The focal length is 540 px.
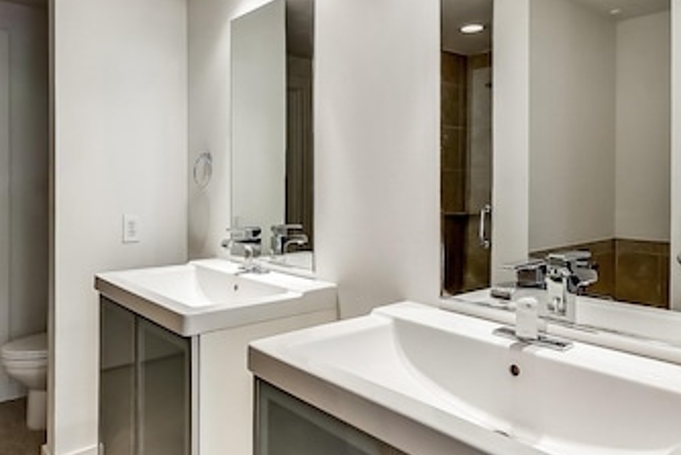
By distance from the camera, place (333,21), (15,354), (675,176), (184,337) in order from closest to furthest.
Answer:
1. (675,176)
2. (184,337)
3. (333,21)
4. (15,354)

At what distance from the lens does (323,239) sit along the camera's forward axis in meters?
1.94

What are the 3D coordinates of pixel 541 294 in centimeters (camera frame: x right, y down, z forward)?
(45, 15, 132)

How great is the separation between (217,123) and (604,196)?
1722 mm

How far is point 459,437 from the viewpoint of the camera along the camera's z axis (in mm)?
865

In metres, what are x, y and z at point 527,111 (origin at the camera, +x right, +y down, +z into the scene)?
(0.48, -0.31, 1.44)

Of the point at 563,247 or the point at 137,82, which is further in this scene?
the point at 137,82

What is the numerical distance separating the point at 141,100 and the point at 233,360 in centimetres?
148

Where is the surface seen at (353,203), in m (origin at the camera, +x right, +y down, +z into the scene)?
(0.03, -0.09, 1.82)

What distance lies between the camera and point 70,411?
2.36 meters

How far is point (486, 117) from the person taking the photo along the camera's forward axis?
1492 mm

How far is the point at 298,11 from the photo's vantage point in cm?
199

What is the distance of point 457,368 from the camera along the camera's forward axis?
1.38m

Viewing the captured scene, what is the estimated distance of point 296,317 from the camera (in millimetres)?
1792

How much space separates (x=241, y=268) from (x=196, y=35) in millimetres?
1210

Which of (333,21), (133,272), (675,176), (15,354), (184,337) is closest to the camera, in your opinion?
(675,176)

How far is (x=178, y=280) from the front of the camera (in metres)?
2.30

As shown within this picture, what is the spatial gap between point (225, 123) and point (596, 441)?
1868 mm

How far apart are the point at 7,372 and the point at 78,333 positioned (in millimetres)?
839

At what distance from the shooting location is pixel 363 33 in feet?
5.70

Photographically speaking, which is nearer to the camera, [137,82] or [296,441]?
[296,441]

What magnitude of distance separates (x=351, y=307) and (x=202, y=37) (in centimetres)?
154
